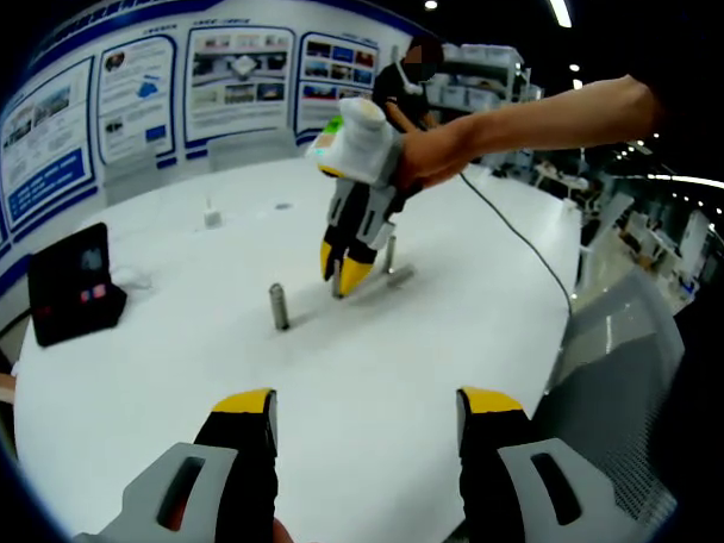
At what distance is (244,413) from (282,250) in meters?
0.35

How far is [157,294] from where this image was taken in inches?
10.90

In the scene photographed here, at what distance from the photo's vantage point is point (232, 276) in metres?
0.33

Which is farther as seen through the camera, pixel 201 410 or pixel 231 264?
pixel 231 264

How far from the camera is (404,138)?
0.23 m

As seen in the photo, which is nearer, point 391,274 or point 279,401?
point 279,401

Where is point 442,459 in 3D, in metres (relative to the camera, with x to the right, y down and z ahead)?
(0.066, 0.153, 0.158)

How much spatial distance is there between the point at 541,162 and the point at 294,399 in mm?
6300

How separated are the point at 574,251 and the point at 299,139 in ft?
7.66

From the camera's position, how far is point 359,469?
0.15 metres

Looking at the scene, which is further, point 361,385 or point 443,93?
point 443,93

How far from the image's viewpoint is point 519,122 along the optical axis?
0.19 metres

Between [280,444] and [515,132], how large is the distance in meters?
0.36

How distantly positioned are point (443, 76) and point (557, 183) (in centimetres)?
359.8

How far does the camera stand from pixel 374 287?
13.36 inches

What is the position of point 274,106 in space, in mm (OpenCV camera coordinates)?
(-764, -1442, 1772)

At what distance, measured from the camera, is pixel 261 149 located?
98.0 cm

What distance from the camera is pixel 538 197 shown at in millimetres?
1094

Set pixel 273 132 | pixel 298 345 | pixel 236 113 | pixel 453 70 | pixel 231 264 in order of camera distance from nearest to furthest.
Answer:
pixel 298 345 < pixel 231 264 < pixel 273 132 < pixel 236 113 < pixel 453 70

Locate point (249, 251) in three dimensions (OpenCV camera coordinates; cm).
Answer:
(-18.5, -3.3, 38.7)

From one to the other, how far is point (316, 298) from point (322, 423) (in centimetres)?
16.1

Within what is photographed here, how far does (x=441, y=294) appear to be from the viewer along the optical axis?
1.110 ft

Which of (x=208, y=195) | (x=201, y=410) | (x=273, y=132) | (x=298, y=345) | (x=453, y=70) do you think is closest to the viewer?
(x=201, y=410)
